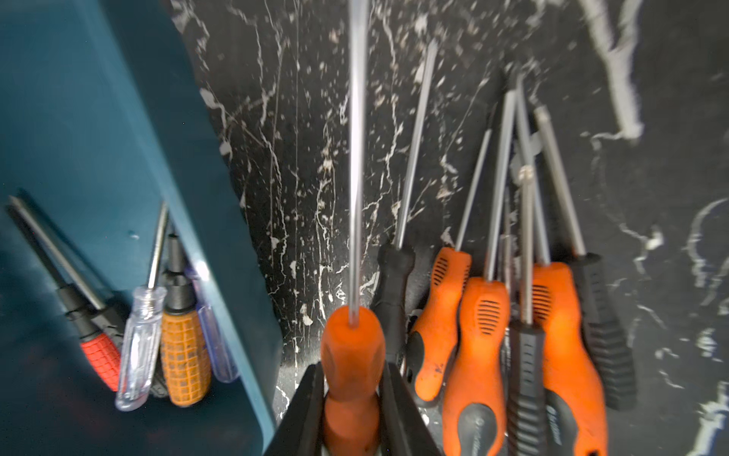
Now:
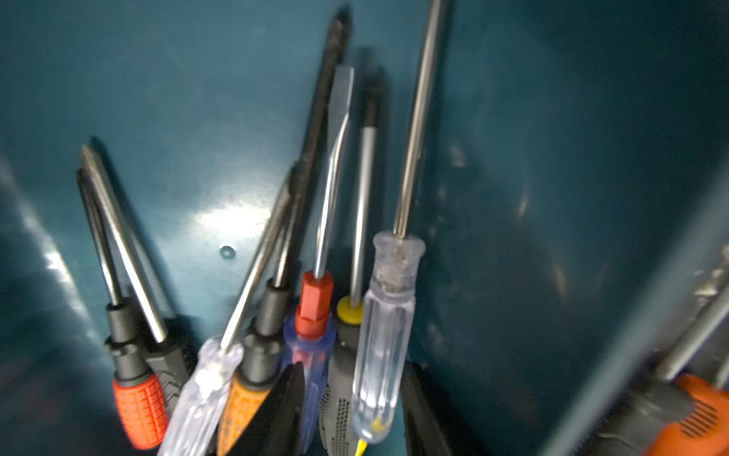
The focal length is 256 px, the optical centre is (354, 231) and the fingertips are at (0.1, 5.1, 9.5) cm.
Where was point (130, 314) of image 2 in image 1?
[72, 291]
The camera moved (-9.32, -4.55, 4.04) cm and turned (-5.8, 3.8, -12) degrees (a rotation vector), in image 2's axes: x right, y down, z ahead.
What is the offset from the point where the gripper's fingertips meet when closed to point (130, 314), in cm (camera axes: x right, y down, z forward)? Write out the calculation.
Same point in image 1: (72, 291)
Lens distortion: small
Without the rotation = (72, 291) rotated by (5.8, -3.8, 12) degrees = (30, 202)
Shift in y = 202 - 314 = -112 px
Pixels from centre = 202 - 231 = -29 px
Depth = (focal length · move down - pixels from centre · move ahead) / shift = (256 · (-4.55) - (-29) · 4.04) / (-112) = (-1164.8 - (-117.16)) / (-112) = -1047.64 / (-112) = 9.4 cm
Right of the camera ≈ -8.3 cm
Down from the camera ≈ 2.8 cm
From the fingertips = (right, down, depth) - fingertips = (-8.3, 2.8, 9.4) - (0.1, 5.1, 9.5) = (-8.4, -2.3, -0.1) cm
Between the fingers? no
